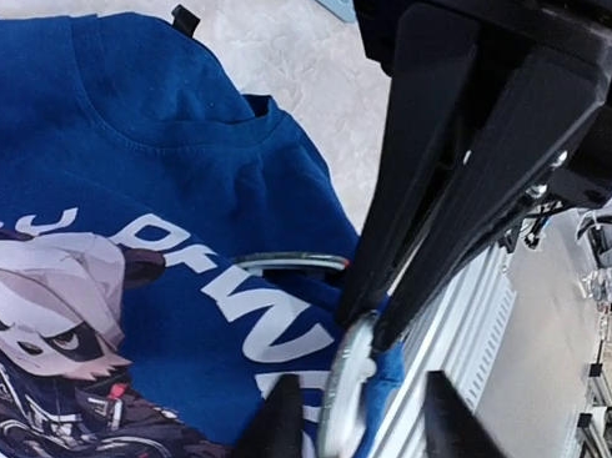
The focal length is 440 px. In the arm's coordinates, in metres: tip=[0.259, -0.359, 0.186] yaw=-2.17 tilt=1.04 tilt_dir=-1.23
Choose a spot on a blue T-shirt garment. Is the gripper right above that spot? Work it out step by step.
Blue T-shirt garment: pixel (120, 172)
Where the gripper would land: (354, 390)
Gap right in the image ≈ -0.018 m
Gap up in the image ≈ 0.088 m
Image right, in the arm's axes = (cos(yaw), sin(yaw)) = (cos(-2.17), sin(-2.17)) = (-0.564, -0.826)
Image up, in the arm's axes = (-sin(yaw), cos(yaw)) = (0.826, -0.564)
Move = gap right × image right + gap up × image up = -0.018 × (-0.564, -0.826) + 0.088 × (0.826, -0.564) = (0.083, -0.035) m
Goal = tip + move = (0.259, -0.359) + (0.083, -0.035) = (0.342, -0.394) m
Distance to move = √(0.083² + (-0.035)²) = 0.090 m
Lined up (within 0.02 m)? 0.090 ≥ 0.02, so no
